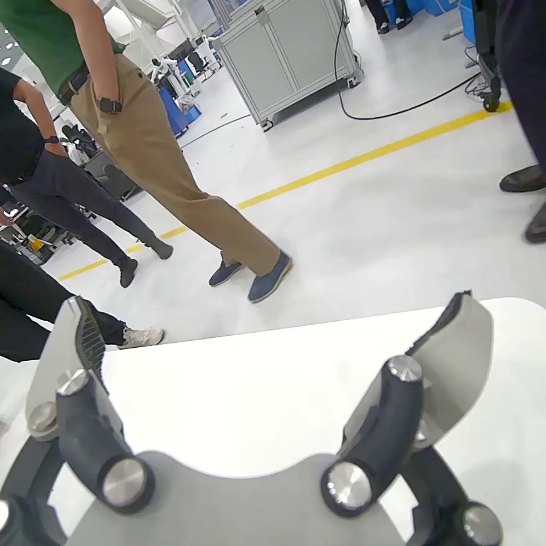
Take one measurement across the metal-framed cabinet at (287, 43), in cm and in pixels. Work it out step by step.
Actual size ≈ 94.9 cm
Edge pixels: (229, 73), (344, 15)
Apparent size = √((344 - 229)² + (73 - 15)²) = 129 px
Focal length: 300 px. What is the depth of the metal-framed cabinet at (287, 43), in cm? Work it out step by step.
Depth = focal length × actual size / apparent size = 300 × 94.9 / 129 = 220.7 cm
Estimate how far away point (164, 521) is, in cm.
5.2
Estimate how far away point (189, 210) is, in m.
1.101
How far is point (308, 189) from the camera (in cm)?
171.2
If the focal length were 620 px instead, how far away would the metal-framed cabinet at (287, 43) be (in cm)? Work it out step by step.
Depth = focal length × actual size / apparent size = 620 × 94.9 / 129 = 456.1 cm
